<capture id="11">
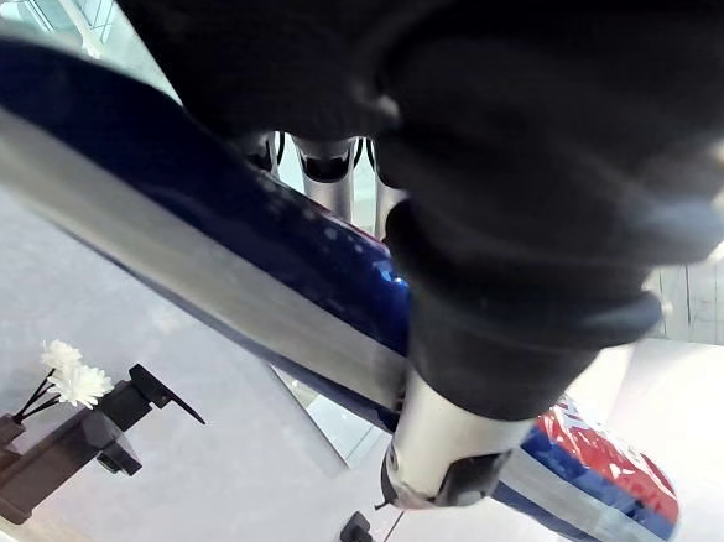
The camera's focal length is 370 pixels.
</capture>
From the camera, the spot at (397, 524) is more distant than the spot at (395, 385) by 65.4 cm.
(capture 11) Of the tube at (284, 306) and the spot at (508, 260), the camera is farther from the tube at (284, 306).
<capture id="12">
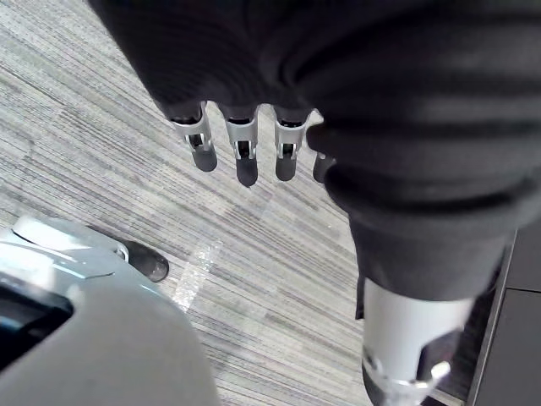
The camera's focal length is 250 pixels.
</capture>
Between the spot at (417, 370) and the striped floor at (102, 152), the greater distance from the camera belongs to the striped floor at (102, 152).
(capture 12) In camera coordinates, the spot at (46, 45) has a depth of 49.8 cm.
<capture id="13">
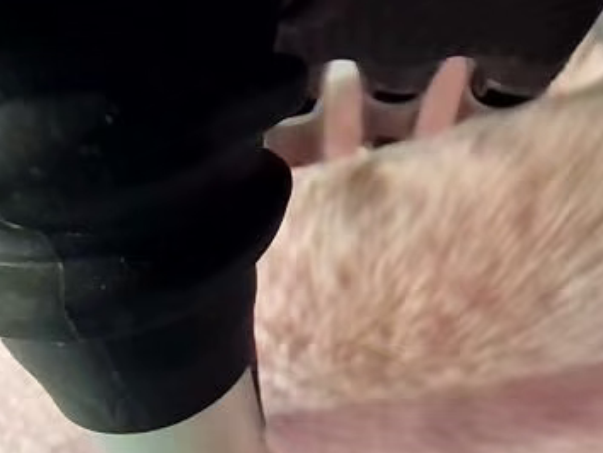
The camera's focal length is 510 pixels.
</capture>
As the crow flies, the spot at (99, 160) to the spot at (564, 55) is 7.9 cm.
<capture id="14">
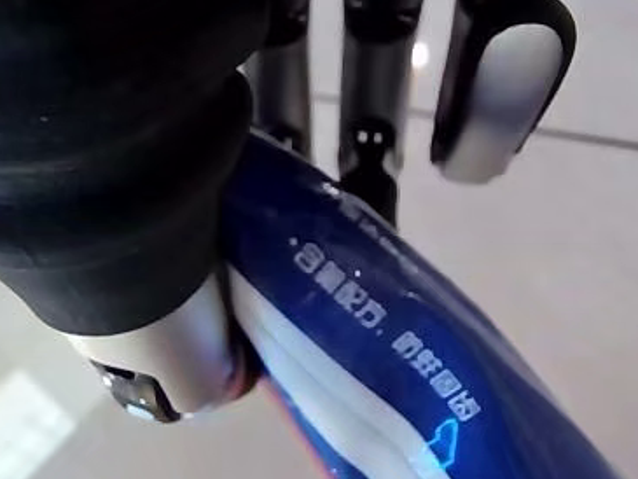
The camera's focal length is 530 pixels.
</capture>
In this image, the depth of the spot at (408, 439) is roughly 10.1 cm.
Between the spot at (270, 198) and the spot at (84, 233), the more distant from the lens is the spot at (270, 198).
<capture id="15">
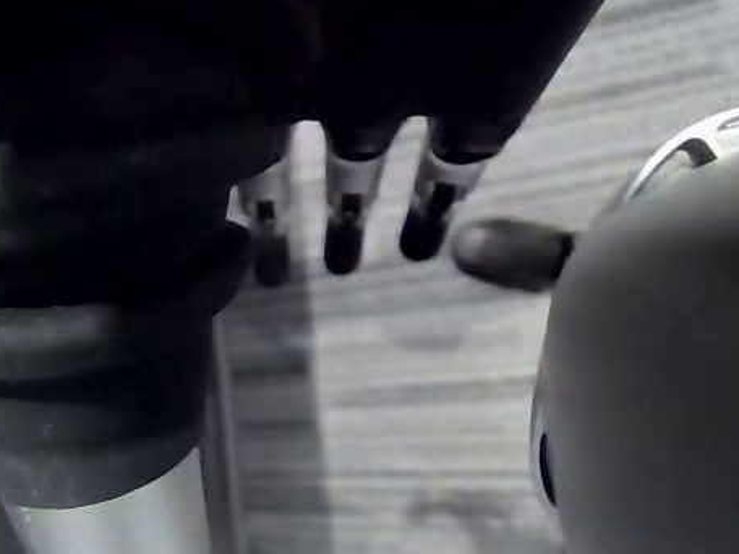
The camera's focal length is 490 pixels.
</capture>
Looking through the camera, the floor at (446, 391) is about 59.3 cm away.
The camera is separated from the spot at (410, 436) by 59.7 cm.
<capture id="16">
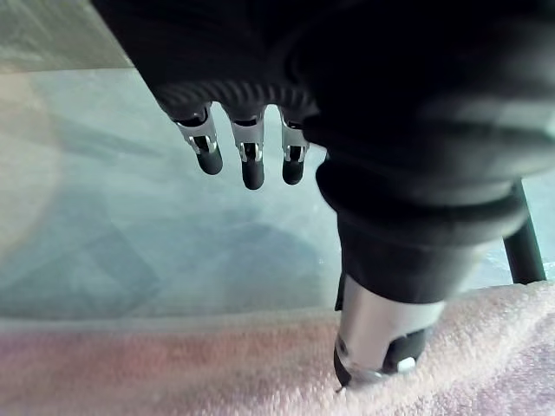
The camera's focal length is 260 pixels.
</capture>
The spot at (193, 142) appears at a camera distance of 14.4 cm.
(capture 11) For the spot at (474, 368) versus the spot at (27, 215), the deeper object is the spot at (27, 215).
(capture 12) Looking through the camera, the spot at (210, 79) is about 6.4 cm away.
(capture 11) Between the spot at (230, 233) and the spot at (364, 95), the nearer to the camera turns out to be the spot at (364, 95).
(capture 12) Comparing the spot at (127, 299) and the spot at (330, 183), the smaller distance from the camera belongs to the spot at (330, 183).
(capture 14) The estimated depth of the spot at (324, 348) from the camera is 9.8 cm.
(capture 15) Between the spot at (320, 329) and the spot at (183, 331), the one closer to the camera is the spot at (183, 331).
